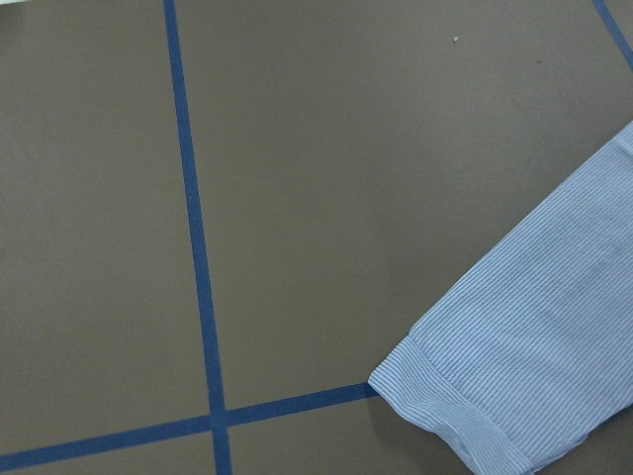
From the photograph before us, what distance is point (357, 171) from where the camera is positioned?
1.193 ft

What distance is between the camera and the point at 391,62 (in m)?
0.401

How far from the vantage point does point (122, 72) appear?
1.280 ft

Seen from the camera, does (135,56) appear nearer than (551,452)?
No

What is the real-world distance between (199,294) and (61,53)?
0.252m

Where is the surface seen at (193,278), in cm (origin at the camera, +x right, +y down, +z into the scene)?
(-8.9, 2.7, 33.0)

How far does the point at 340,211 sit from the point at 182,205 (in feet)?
0.395

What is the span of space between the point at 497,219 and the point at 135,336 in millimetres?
278

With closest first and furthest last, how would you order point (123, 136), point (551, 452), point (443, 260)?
point (551, 452) → point (443, 260) → point (123, 136)

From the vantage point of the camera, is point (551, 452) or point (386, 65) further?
point (386, 65)

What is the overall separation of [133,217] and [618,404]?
1.188 ft

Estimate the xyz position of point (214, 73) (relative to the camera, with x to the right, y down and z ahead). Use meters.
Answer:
(-0.088, -0.142, 0.392)

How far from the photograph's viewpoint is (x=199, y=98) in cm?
38.3

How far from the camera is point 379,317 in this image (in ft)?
1.064

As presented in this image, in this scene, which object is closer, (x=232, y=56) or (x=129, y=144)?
(x=129, y=144)

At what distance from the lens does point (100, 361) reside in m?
0.308

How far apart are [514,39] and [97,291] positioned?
0.407 meters

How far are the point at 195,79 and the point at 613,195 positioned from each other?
35.2 cm

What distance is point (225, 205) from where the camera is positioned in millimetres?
350

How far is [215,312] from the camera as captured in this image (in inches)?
12.68

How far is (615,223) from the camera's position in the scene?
352 millimetres

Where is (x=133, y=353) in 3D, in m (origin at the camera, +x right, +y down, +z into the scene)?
(-0.124, 0.077, 0.310)

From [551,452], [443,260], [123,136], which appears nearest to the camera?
[551,452]
